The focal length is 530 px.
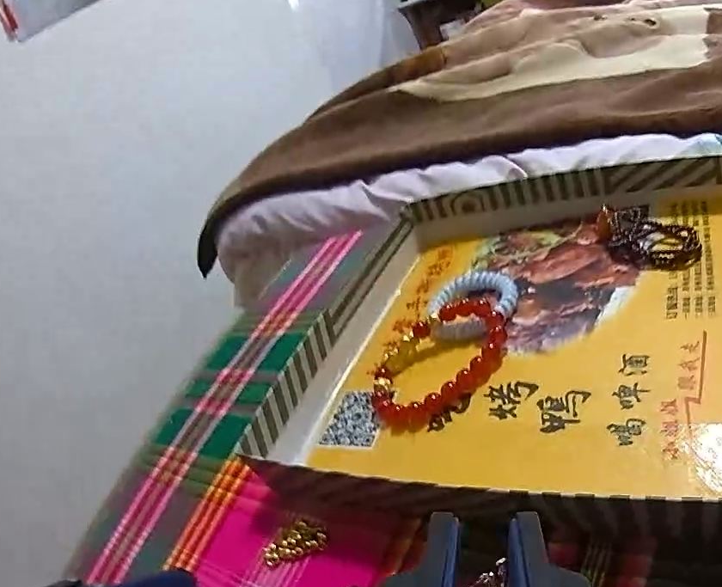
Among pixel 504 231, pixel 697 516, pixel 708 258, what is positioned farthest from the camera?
pixel 504 231

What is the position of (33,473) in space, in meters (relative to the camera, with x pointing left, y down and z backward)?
(0.850, 0.386, -1.095)

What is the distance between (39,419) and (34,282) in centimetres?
33.2

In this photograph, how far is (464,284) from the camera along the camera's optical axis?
12.21 inches

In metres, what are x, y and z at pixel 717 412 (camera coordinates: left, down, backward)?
(-0.136, 0.042, -0.166)

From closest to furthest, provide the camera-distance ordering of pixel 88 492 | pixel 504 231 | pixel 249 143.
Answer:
1. pixel 504 231
2. pixel 88 492
3. pixel 249 143

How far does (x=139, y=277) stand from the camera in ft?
4.558

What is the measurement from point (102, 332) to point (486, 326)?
1.277 m

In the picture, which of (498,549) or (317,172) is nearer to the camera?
(498,549)

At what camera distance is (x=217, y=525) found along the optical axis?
26.9cm

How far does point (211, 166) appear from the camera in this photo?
158.6 centimetres

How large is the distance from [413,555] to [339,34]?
2200 mm

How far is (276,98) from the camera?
1.788 metres

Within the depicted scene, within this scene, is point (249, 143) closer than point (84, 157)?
No

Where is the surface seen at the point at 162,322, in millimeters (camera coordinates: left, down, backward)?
(566, 61, -1435)

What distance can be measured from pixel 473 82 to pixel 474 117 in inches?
5.76

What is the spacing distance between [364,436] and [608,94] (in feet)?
2.011

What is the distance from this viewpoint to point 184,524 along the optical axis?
11.19 inches

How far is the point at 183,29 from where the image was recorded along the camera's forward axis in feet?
4.909

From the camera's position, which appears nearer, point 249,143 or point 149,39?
point 149,39

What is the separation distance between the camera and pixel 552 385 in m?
0.221

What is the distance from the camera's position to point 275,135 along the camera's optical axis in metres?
1.782

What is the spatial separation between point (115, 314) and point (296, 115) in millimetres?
959
